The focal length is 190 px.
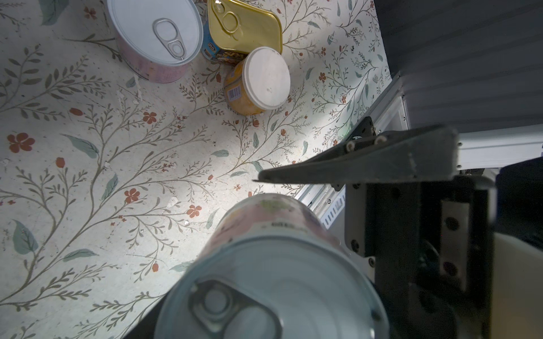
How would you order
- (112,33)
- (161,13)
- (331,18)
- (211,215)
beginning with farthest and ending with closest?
(331,18) → (211,215) → (112,33) → (161,13)

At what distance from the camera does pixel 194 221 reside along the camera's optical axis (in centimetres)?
26.5

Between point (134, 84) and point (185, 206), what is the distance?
0.147m

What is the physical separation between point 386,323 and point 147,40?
0.237 meters

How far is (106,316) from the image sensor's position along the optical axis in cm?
21.9

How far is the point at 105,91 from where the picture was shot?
7.92 inches

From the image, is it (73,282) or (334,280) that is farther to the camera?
(73,282)

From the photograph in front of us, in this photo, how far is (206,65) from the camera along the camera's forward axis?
0.840 feet

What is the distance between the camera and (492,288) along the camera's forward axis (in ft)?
0.266

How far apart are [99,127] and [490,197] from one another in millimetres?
306

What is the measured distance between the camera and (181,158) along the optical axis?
9.80 inches

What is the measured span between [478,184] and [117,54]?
1.013ft

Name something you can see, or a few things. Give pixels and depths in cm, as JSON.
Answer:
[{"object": "white lid", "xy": [259, 82], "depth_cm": 22.0}, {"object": "gold tin", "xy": [244, 26], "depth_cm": 23.1}]

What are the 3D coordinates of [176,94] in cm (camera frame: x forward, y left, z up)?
(23.8, 12.0, 8.8)

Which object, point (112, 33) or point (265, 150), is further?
point (265, 150)

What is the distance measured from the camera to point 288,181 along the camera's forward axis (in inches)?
2.98

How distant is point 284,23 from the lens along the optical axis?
31.9 cm

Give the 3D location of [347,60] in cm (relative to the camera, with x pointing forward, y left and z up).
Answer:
(41.9, -16.6, 22.6)
